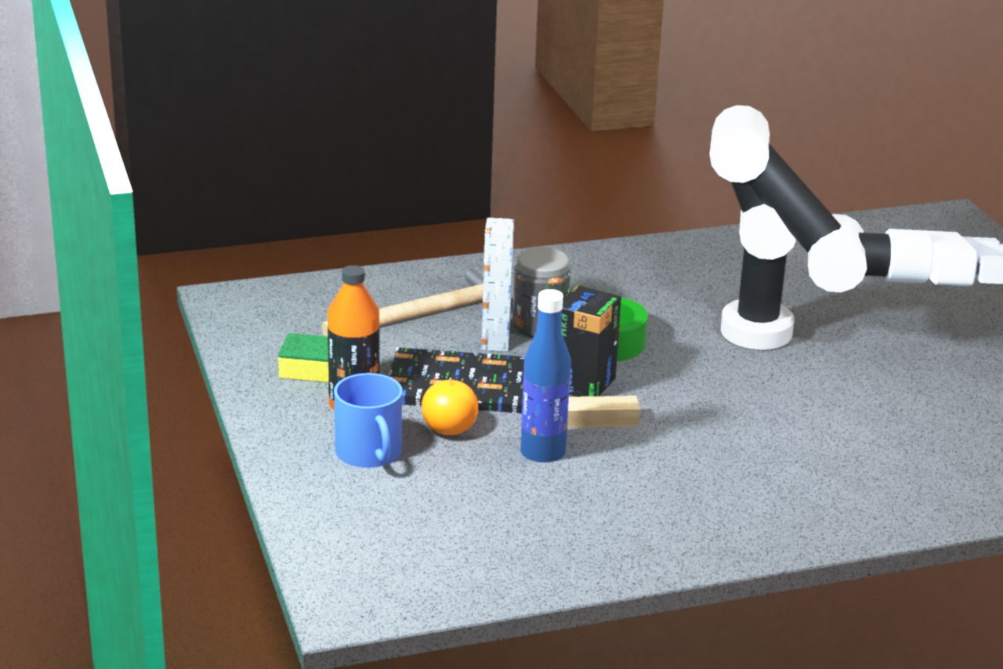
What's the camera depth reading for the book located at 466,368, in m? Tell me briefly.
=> Roughly 2.65 m.
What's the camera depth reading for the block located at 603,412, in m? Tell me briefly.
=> Roughly 2.54 m.
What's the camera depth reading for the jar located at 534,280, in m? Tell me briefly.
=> Roughly 2.72 m.
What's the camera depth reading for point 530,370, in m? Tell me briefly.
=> Roughly 2.42 m.
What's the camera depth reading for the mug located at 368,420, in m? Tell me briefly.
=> Roughly 2.41 m.
